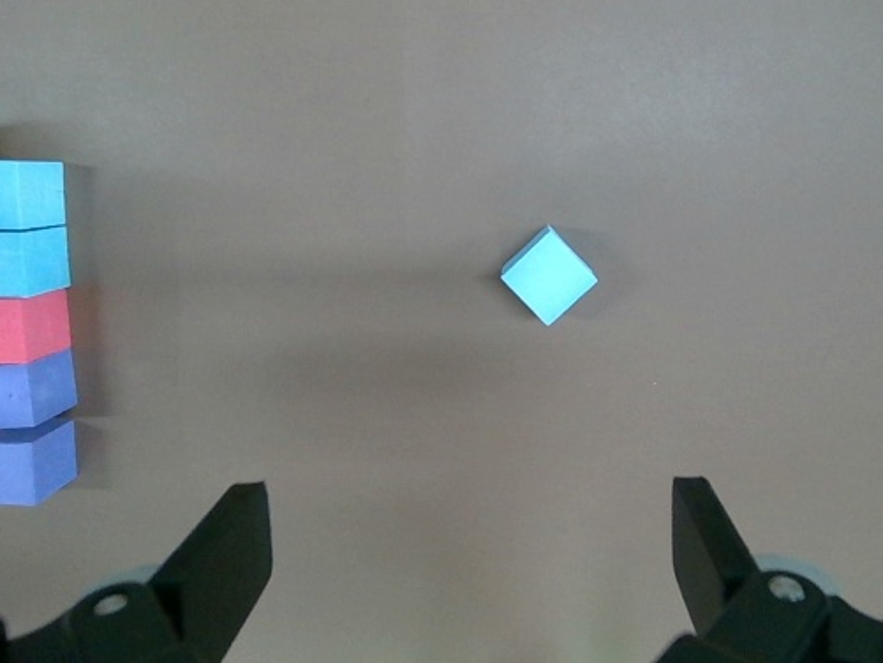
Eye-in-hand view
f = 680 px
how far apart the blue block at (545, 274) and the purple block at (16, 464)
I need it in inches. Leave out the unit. 20
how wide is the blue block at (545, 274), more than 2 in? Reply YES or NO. YES
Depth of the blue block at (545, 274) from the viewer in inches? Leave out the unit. 23
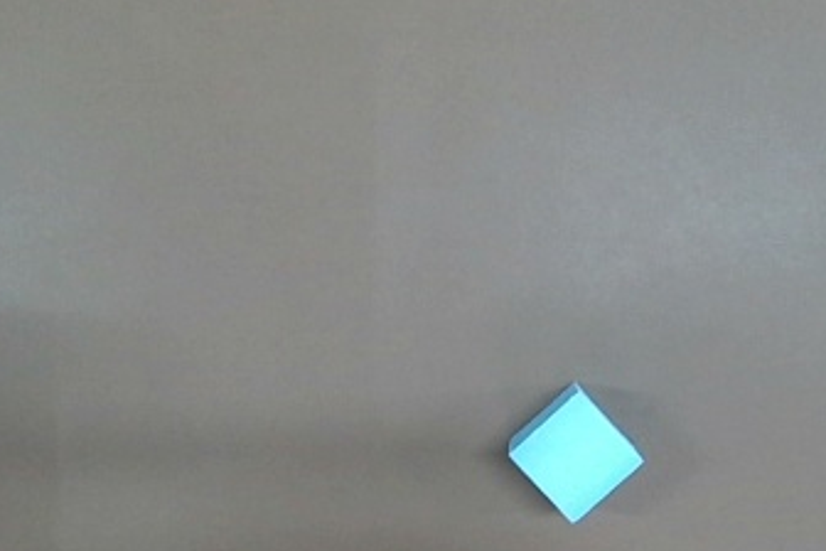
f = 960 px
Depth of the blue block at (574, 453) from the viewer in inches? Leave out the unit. 23
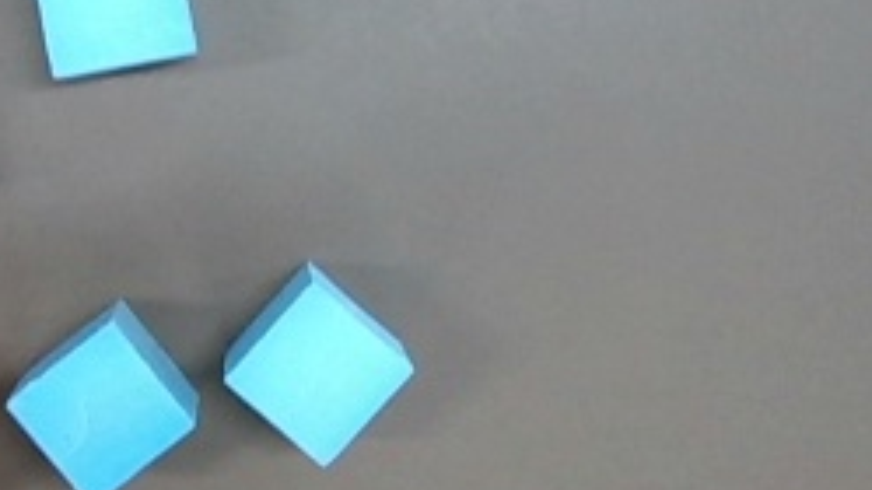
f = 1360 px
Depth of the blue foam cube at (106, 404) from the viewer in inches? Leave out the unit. 23
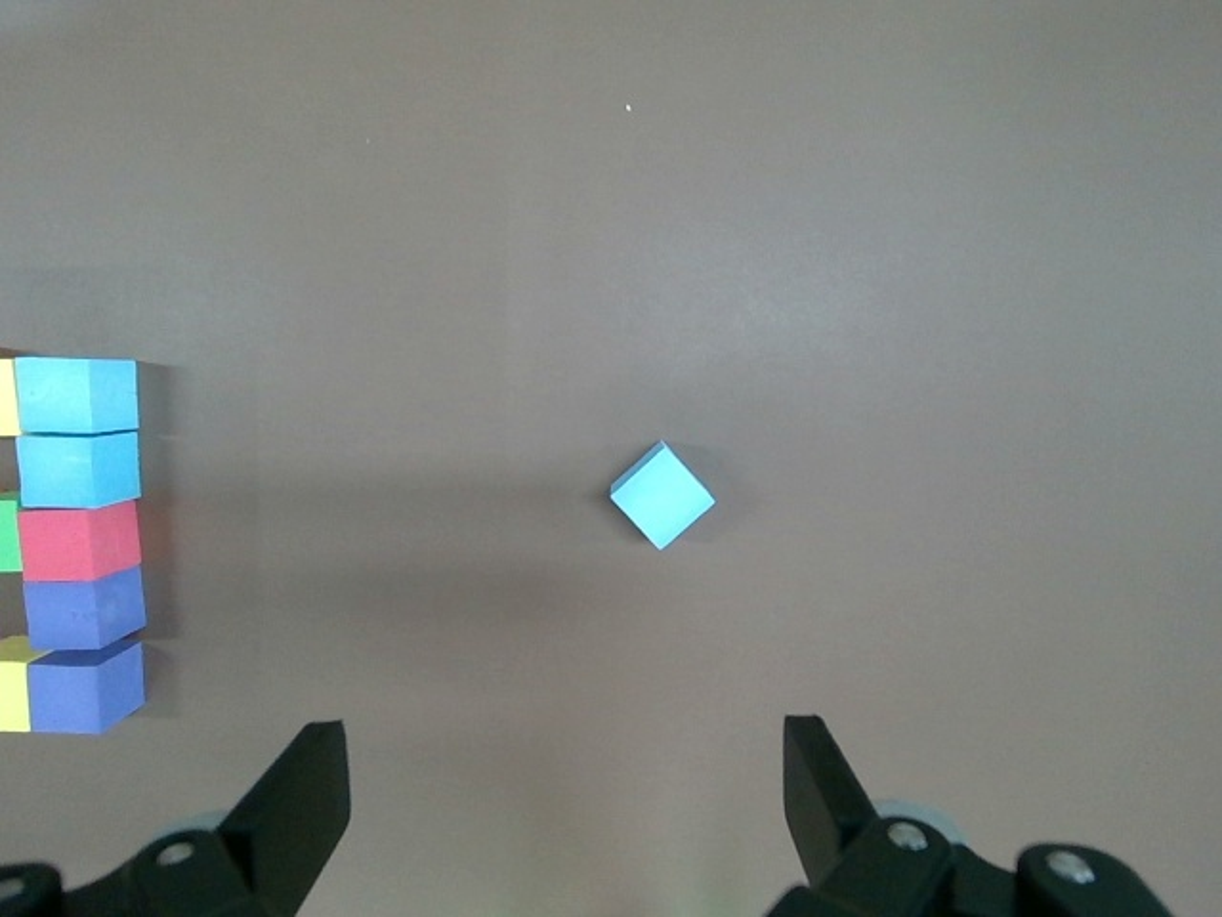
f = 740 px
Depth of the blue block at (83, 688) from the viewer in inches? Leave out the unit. 24
